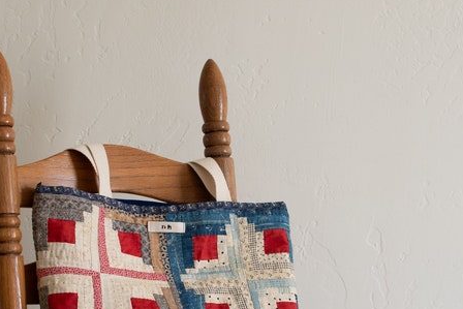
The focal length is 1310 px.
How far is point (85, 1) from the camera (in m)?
2.210
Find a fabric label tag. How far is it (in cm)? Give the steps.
Position in the image: (166, 226)
Opposite edges: (147, 225), (185, 227)
Apparent size = √((185 − 147)² + (227 − 225)²) = 38 px
Real size ≈ 5.7 cm
Distance = focal length × real size / apparent size = 1310 × 5.7 / 38 = 196.5 cm
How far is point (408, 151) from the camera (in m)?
2.331
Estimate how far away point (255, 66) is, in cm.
228.6
